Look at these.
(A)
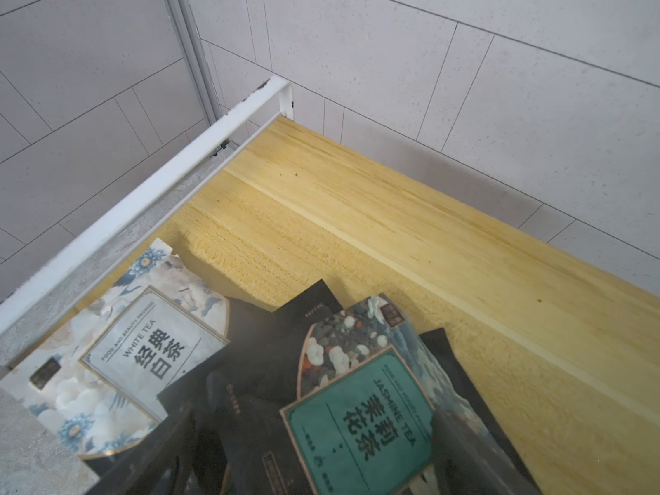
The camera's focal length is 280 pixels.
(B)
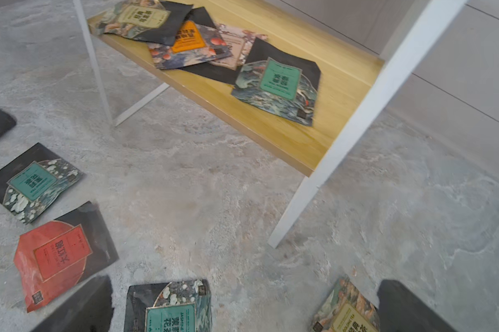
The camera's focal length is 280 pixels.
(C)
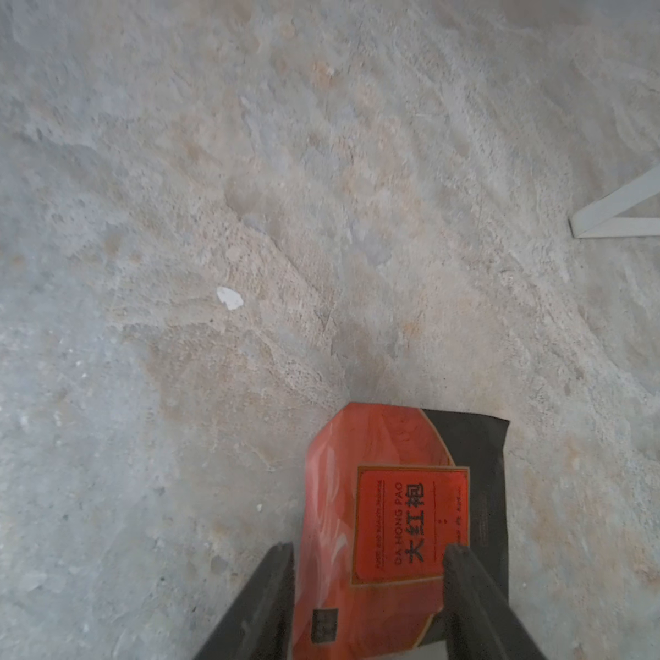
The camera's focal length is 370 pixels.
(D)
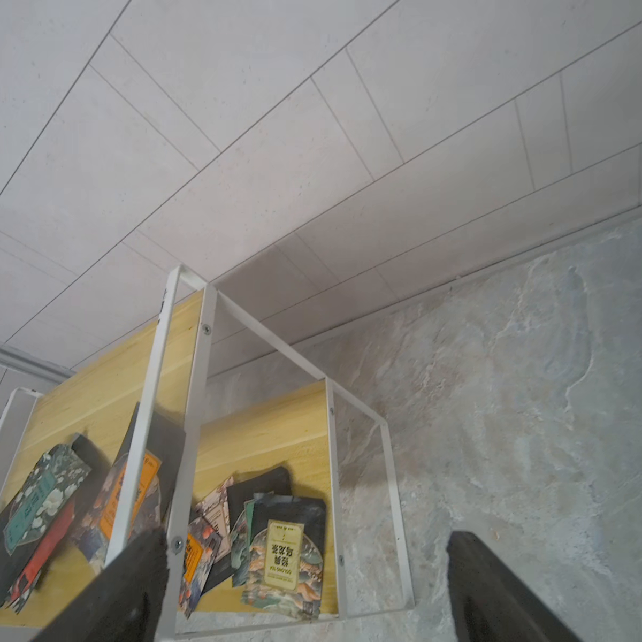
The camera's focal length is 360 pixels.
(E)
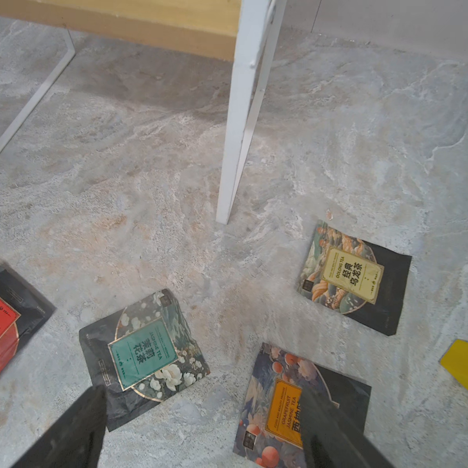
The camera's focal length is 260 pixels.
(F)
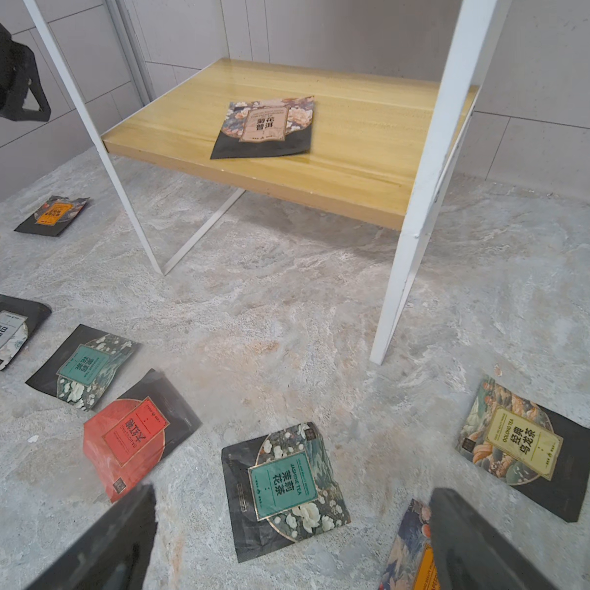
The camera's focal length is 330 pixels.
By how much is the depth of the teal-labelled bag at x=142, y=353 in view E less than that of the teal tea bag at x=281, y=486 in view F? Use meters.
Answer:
0.047 m
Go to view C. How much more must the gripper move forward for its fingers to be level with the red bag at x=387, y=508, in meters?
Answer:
About 0.020 m
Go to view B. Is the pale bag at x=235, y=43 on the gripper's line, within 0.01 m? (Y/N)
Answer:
N
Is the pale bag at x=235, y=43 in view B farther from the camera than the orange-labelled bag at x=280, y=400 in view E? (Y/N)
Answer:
Y
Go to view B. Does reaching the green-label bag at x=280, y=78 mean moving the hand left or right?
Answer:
Right
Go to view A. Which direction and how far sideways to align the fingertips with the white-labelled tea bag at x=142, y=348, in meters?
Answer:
Left by 0.072 m
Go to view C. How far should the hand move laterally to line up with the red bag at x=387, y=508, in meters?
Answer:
Right by 0.006 m
